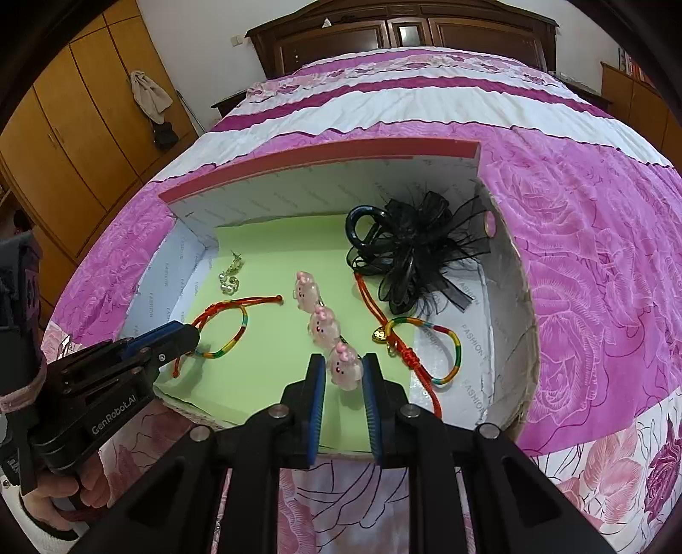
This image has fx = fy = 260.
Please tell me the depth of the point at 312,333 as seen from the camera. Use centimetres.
The point at 312,333 is at a depth of 12.8 centimetres.
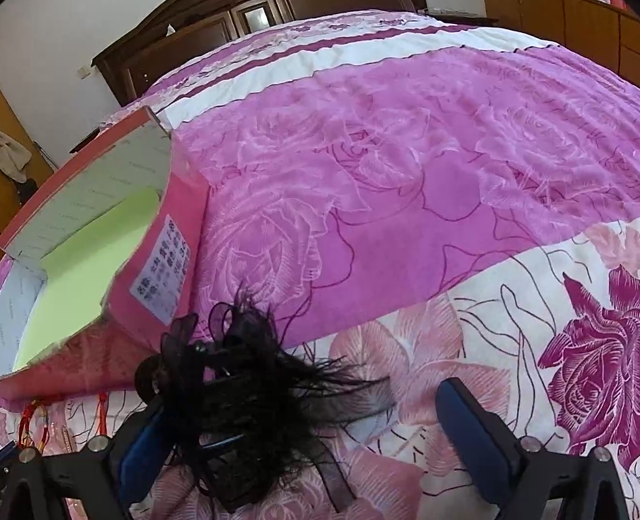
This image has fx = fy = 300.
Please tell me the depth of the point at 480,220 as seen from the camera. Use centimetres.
The point at 480,220 is at a depth of 13.2 centimetres.
